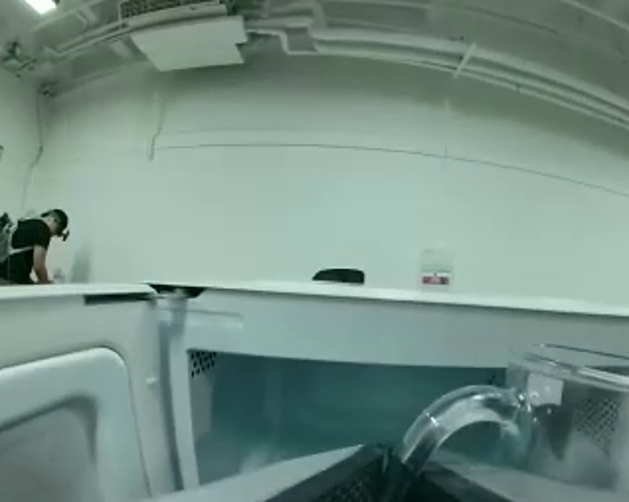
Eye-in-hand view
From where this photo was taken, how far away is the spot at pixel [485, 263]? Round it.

Roughly 86 in

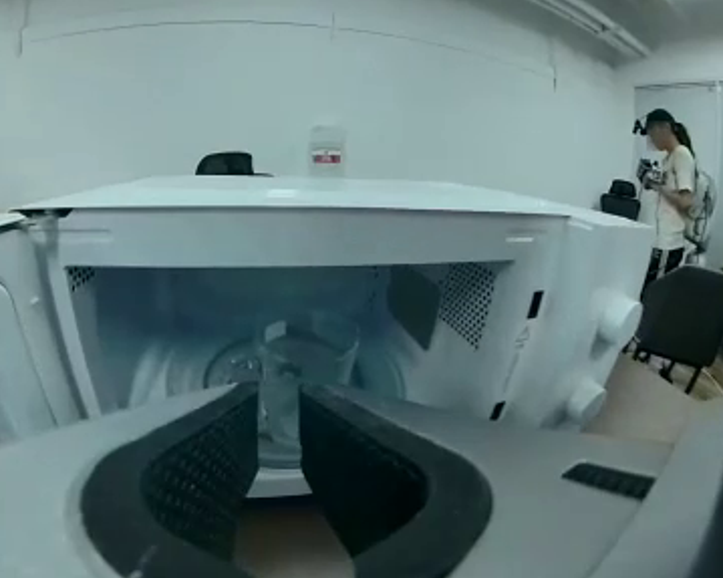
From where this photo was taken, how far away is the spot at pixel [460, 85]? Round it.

Roughly 92 in

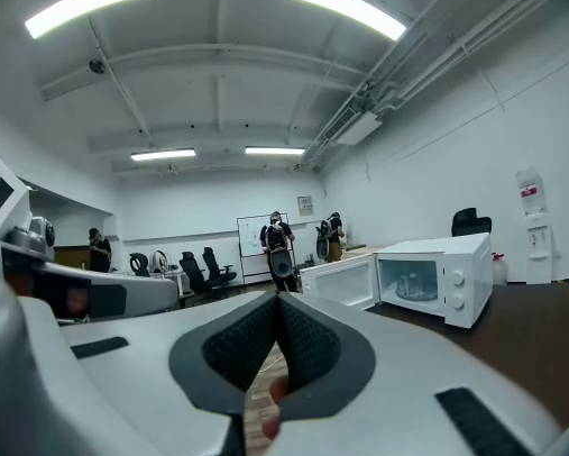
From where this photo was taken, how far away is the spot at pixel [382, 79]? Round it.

Roughly 72 in

